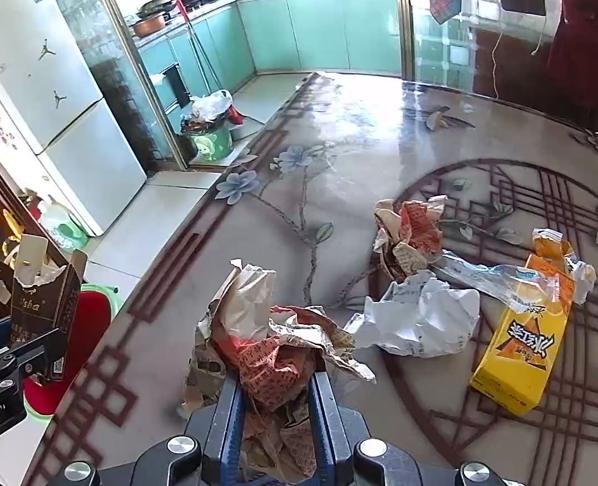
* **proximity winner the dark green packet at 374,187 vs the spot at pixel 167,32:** Dark green packet not found
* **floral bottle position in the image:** Not visible
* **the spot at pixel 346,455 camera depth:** 0.071 meters
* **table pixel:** 327,150
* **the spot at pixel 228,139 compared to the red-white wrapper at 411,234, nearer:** The red-white wrapper at 411,234
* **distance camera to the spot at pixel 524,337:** 0.221 meters
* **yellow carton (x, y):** 522,356
